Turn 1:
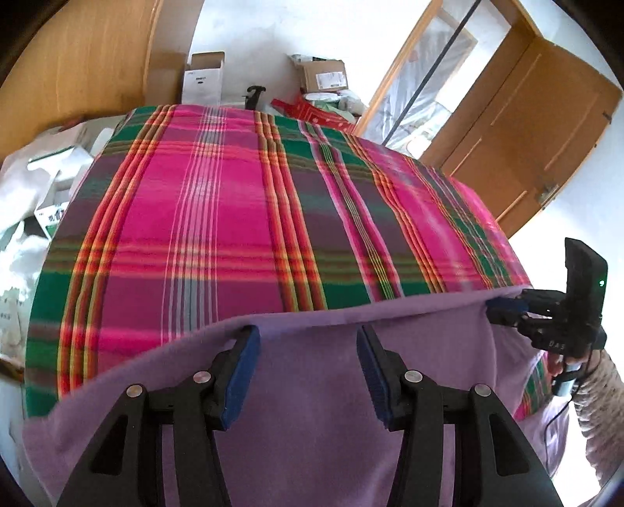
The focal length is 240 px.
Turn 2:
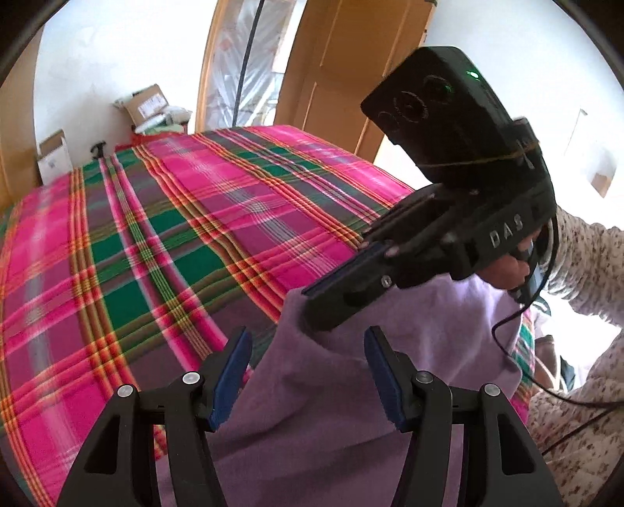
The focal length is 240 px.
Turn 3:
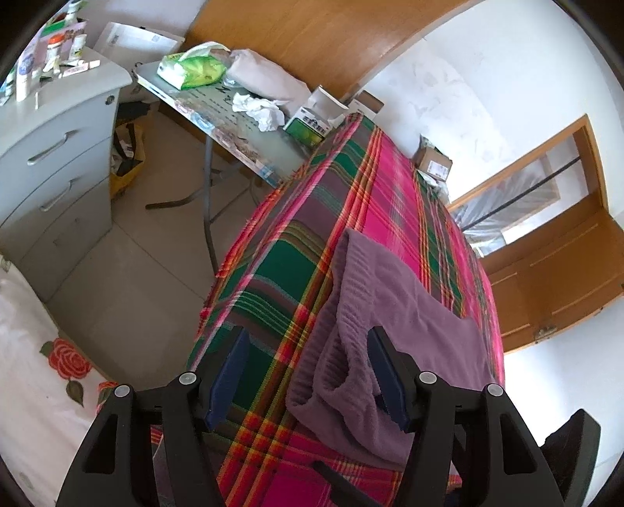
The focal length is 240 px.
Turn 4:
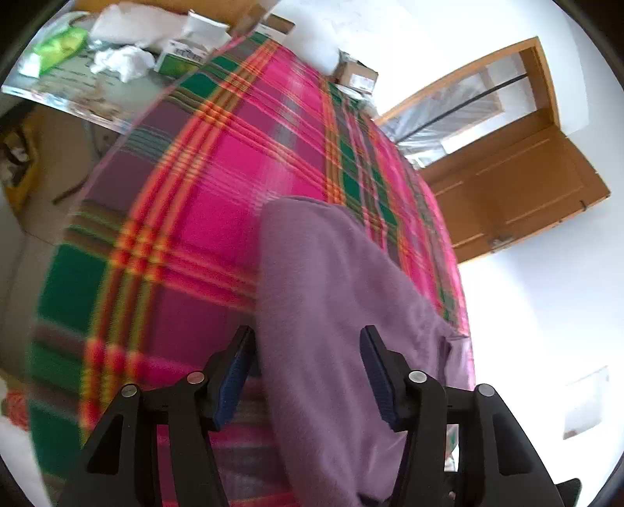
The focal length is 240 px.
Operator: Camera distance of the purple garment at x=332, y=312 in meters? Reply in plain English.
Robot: 0.15m or so.
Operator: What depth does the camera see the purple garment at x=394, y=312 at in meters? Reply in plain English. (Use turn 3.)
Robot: The purple garment at x=394, y=312 sits about 0.18m away.
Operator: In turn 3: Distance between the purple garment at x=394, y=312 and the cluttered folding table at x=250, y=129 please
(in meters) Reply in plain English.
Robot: It's about 0.43m.
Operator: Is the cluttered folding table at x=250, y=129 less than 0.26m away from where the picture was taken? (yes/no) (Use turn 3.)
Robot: No.
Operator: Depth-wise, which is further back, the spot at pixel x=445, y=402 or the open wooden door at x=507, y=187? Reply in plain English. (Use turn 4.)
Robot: The open wooden door at x=507, y=187 is farther.
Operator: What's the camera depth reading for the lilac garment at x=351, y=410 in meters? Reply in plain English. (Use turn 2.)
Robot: Close to 0.12m.
